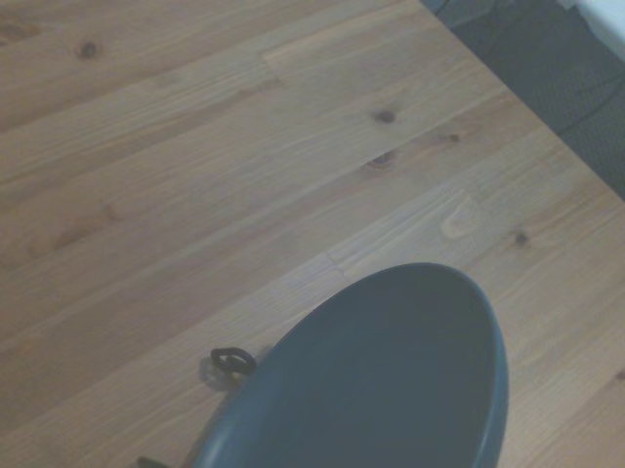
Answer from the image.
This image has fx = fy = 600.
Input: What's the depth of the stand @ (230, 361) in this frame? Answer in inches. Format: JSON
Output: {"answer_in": 14.8}
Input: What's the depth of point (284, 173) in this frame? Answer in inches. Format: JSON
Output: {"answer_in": 18.2}
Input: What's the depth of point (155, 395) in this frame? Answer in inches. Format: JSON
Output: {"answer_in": 14.4}
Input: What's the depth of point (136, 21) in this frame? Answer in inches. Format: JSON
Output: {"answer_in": 20.1}
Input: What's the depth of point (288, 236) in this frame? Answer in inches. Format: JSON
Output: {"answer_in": 17.1}
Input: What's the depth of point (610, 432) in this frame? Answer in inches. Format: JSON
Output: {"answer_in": 15.8}
